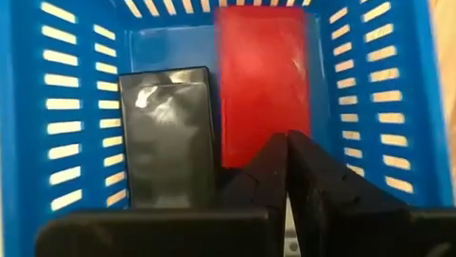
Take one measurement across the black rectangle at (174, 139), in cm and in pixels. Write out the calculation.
Real size: about 3.2 cm
Edges: (125, 143), (212, 136)
Apparent size = sqrt((212 - 125)^2 + (143 - 136)^2) = 87 px
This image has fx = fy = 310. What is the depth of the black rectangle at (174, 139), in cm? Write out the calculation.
Distance from the camera = focal length * real size / apparent size = 310 * 3.2 / 87 = 11.4 cm
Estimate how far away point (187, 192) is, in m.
0.111
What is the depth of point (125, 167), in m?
0.118
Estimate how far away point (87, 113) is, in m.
0.102
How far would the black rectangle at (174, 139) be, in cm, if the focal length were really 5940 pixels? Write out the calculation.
Distance from the camera = focal length * real size / apparent size = 5940 * 3.2 / 87 = 218.5 cm
